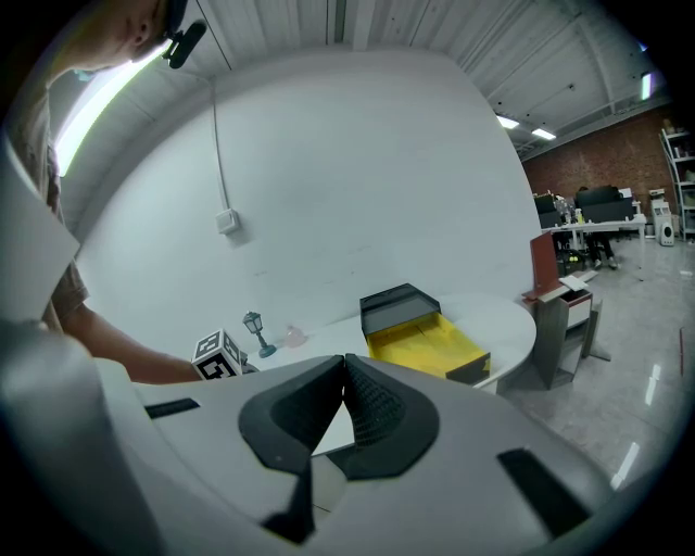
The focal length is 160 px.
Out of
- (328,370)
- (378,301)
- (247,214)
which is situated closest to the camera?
(328,370)

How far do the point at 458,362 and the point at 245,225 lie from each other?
0.85 m

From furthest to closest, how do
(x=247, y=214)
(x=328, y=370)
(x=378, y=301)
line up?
1. (x=247, y=214)
2. (x=378, y=301)
3. (x=328, y=370)

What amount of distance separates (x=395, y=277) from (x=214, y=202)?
0.92m

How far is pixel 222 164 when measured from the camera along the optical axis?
58.8 centimetres

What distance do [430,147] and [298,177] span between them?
703 mm

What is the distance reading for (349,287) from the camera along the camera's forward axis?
699mm

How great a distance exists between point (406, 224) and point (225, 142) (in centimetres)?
100.9

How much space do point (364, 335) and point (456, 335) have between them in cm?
21.4

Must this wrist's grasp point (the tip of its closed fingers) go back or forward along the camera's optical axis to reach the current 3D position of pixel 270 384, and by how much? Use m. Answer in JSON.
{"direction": "back", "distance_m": 0.048}

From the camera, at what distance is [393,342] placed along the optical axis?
0.41m

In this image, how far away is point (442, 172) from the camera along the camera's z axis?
707 mm

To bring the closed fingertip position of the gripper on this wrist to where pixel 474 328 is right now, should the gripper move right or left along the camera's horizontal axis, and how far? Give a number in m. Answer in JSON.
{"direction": "right", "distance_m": 0.307}

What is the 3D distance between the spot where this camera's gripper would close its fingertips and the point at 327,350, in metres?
0.44

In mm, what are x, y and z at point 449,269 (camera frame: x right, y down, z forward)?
(489, -27, 746)

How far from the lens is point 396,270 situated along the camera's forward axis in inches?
28.18

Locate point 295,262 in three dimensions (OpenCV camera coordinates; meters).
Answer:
(-0.229, -0.055, 0.667)

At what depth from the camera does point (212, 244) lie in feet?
2.03

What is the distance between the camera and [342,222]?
0.68 metres

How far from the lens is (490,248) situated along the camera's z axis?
2.525ft

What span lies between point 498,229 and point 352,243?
90.1cm

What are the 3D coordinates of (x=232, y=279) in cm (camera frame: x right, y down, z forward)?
(-52.5, 1.9, 64.2)

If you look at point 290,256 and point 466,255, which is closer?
point 290,256

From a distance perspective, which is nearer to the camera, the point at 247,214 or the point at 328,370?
the point at 328,370

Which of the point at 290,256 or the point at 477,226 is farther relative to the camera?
the point at 477,226

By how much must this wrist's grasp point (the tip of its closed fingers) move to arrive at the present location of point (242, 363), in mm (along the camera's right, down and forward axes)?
(-213, 126, 169)

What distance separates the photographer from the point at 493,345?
255mm
